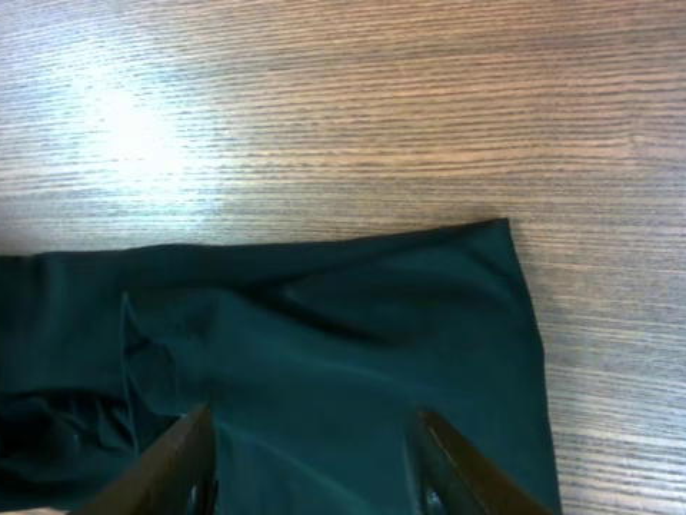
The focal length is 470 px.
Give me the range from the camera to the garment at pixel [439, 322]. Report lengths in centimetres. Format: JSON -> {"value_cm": 21.7}
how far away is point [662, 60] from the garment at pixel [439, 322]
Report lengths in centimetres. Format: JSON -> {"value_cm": 13.9}
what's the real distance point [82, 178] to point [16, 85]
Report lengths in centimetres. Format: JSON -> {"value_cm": 6.4}
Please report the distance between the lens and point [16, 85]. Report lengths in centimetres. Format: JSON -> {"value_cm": 24.6}
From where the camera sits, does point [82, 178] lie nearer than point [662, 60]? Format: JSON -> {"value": false}
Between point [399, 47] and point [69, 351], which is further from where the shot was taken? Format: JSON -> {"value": "point [69, 351]"}
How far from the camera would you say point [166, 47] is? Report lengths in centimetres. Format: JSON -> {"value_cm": 22.6}
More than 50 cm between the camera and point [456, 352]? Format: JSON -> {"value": false}
